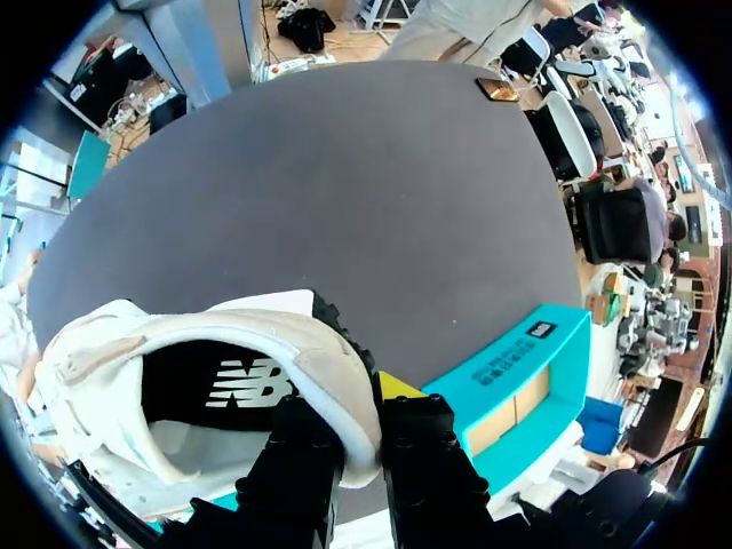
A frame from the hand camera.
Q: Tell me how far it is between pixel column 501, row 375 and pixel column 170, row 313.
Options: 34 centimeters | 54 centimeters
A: 54 centimeters
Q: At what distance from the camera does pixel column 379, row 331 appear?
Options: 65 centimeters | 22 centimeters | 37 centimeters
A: 37 centimeters
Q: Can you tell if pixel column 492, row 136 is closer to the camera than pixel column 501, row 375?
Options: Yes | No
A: No
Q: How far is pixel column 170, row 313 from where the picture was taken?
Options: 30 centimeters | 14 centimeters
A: 30 centimeters
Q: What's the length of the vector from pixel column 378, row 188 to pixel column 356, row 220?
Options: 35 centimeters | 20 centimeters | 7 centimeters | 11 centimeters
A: 7 centimeters
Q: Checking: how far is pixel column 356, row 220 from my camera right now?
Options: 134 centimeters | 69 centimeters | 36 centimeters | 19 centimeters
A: 36 centimeters
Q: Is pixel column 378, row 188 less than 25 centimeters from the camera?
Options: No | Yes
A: No
